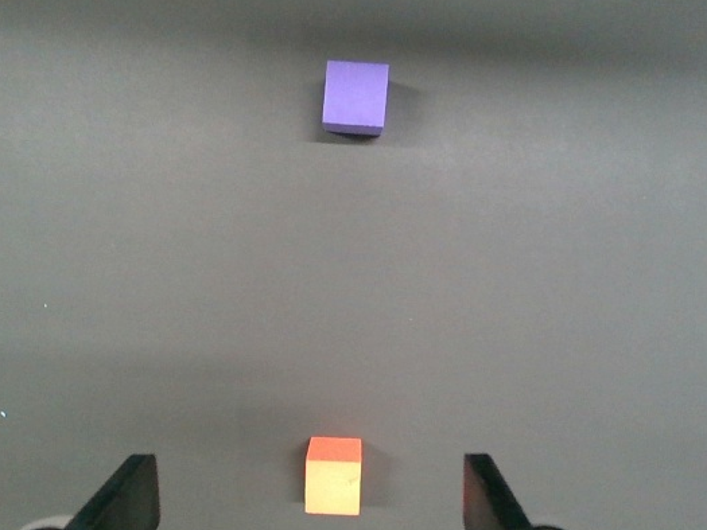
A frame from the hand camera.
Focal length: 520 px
* **viewer distance to the orange block located at x=333, y=475:** 56cm.
* **farther object (the purple block located at x=356, y=96 | the spot at x=194, y=350):** The spot at x=194, y=350.
* **the spot at x=108, y=258 z-depth:** 59cm.
* **depth at the spot at x=111, y=470:** 62cm.
* **the spot at x=589, y=292 distance from viewpoint:** 59cm.
